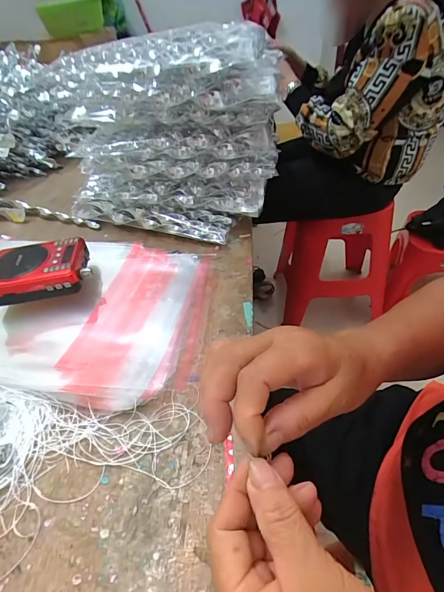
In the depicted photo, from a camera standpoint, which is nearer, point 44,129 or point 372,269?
point 44,129

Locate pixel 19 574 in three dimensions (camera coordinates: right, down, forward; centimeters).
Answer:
(-15.0, 20.6, 25.5)

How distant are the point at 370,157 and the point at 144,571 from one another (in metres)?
0.949

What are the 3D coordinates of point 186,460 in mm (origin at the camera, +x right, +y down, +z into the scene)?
(-31, 145, 303)

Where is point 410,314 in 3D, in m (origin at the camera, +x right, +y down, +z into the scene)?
(0.166, 0.017, 0.304)

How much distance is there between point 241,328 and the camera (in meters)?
0.407

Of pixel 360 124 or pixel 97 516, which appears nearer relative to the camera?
pixel 97 516

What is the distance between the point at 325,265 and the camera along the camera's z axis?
1559mm

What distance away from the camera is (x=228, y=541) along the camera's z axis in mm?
170

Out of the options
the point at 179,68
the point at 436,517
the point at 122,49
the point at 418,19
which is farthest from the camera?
the point at 418,19

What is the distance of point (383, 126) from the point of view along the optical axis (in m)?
0.824

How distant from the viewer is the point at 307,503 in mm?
183

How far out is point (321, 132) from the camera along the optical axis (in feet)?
2.831

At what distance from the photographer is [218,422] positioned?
0.195 meters

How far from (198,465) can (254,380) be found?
0.153m

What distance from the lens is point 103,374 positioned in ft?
1.183

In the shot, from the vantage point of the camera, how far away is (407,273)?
124.8 cm

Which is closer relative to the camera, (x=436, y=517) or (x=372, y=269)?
(x=436, y=517)

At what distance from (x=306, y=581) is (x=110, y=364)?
0.274 meters

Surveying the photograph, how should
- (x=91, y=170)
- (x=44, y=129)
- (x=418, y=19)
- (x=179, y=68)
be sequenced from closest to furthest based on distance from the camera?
(x=179, y=68), (x=91, y=170), (x=418, y=19), (x=44, y=129)

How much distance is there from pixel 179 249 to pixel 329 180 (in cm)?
56.0

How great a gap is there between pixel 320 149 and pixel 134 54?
572mm

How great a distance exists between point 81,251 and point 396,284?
46.19 inches
